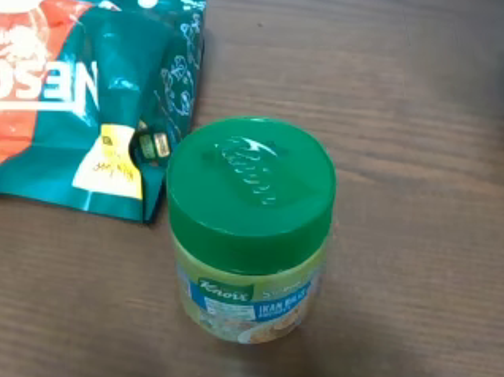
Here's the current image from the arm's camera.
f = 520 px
If this photo were converted to a disparity image with closer points shown lighter, which would be darker, the green-lidded jar or the green packet at pixel x=18, y=97?

the green packet

If the arm adds an item to the right end of the row formed by the green-lidded jar and the green packet at pixel x=18, y=97, which one does it go next to, the green packet at pixel x=18, y=97 or the green-lidded jar?

the green-lidded jar

Subtracting the camera distance of the green packet at pixel x=18, y=97 from that of the green-lidded jar, is the result negative or positive?

negative

A gripper sweeps horizontally across the image from the left edge to the right edge. Which does it pass first, the green-lidded jar or the green packet at pixel x=18, y=97?

the green packet

Would a computed width ratio of the green-lidded jar over the green packet at pixel x=18, y=97 above one be a mistake?

yes

Cutting away the image from the bottom up, is the green-lidded jar gone before the green packet at pixel x=18, y=97?

yes

